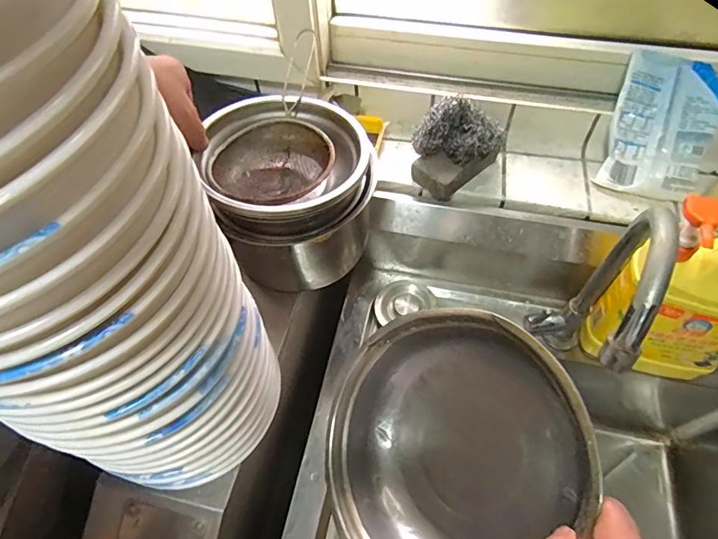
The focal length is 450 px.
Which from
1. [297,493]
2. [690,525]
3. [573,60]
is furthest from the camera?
[690,525]

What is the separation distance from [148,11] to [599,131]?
0.584 metres

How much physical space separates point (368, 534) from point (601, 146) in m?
0.512

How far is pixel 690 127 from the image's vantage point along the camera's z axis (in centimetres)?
49.6

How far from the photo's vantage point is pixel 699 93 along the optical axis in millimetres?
496

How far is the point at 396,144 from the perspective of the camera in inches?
23.03

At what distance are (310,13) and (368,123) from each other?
0.457 ft

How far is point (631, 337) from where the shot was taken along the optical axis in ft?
1.022

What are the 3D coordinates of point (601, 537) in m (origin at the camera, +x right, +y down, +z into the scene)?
(0.138, 0.152, 0.251)

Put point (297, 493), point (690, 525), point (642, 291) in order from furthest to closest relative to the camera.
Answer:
point (690, 525) > point (297, 493) > point (642, 291)

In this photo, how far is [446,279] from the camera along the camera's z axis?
2.067 feet

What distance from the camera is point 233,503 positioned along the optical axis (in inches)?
19.92

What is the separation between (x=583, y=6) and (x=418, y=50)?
192 millimetres

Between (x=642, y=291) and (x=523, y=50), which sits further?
(x=523, y=50)

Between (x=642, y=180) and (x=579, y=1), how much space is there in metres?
0.215

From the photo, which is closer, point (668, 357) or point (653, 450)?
point (668, 357)

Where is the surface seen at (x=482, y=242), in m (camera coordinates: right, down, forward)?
(0.153, -0.033, 0.550)

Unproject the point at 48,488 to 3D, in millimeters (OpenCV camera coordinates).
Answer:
(-268, 190, 391)

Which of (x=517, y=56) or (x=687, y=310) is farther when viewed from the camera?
(x=517, y=56)

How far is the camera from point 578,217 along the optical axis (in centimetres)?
52.5

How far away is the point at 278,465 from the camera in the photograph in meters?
0.529

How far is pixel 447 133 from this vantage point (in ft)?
1.647

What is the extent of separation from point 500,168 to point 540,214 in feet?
0.249
